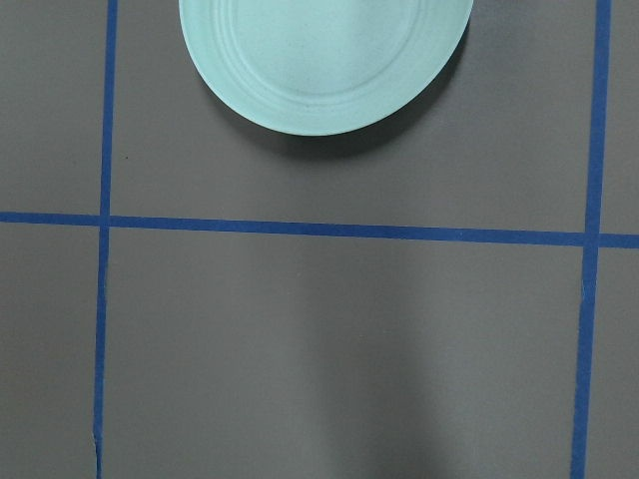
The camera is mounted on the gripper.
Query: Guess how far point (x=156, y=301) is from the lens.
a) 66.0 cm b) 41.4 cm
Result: b) 41.4 cm
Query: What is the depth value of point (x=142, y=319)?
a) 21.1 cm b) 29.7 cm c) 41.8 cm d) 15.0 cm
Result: c) 41.8 cm
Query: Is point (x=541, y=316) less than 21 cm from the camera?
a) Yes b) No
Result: b) No
